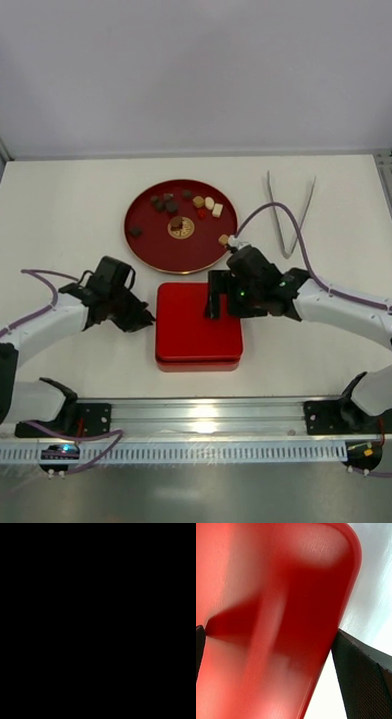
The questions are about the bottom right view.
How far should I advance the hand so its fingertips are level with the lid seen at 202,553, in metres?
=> 0.030
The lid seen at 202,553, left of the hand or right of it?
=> left
